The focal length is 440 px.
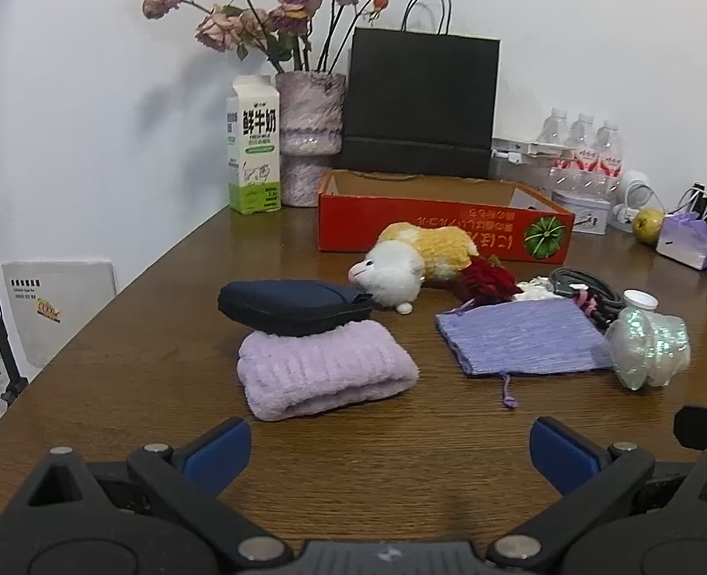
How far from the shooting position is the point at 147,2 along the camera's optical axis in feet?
1.781

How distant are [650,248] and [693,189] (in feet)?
1.077

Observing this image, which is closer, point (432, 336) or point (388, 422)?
point (388, 422)

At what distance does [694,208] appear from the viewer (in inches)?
29.89

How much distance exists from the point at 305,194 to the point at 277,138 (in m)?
0.114

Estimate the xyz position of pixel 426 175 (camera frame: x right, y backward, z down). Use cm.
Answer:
(12.2, -72.8, -19.3)

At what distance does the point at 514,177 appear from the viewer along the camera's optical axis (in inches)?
28.67

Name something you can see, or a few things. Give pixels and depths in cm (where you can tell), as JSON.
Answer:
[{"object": "iridescent crumpled bottle", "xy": [648, 346], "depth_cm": 25.2}, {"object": "black cable coil", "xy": [587, 282]}, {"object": "folded lilac towel", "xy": [322, 371], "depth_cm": 23.9}, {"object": "milk carton", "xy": [251, 147], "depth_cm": 67.5}, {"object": "dark blue case", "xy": [290, 305], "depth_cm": 26.3}, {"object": "white cap", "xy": [639, 301]}]

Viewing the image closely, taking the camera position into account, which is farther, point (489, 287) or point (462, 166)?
point (462, 166)

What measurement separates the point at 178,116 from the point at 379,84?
42.6 centimetres

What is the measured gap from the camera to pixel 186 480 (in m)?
0.079

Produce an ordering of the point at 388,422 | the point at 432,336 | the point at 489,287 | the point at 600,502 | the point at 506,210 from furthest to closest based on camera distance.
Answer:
the point at 506,210, the point at 489,287, the point at 432,336, the point at 388,422, the point at 600,502

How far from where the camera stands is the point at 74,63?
0.757 m

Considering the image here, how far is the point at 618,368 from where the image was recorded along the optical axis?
0.273m

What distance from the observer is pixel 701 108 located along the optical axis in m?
0.718

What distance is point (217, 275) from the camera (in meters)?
0.463

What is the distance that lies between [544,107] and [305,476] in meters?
0.834

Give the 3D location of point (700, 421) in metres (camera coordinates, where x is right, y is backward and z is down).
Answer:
(0.140, -0.130, 0.053)
